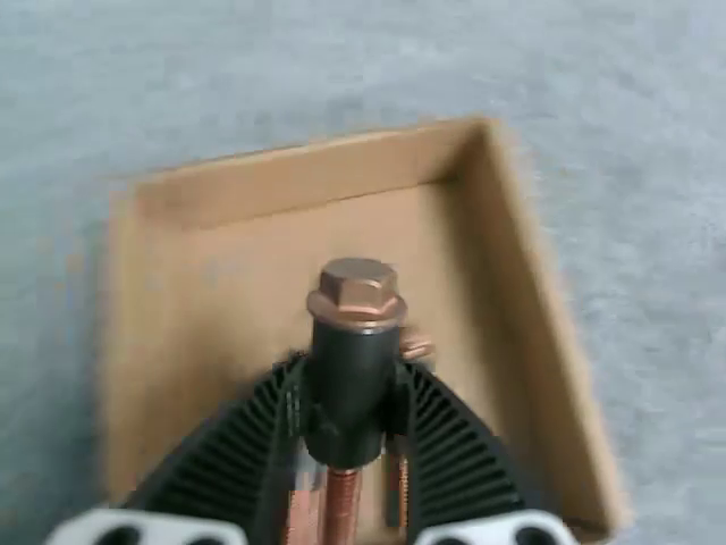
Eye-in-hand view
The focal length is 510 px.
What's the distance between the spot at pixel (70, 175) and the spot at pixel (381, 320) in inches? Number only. 9.1
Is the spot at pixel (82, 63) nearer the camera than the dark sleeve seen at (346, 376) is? no
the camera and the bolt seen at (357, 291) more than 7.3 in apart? no
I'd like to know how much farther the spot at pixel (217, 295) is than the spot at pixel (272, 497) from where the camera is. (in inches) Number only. 5.8
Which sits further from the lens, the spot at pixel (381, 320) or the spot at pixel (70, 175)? spot at pixel (70, 175)
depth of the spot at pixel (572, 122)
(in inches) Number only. 10.6
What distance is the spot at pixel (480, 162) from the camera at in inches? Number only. 9.1
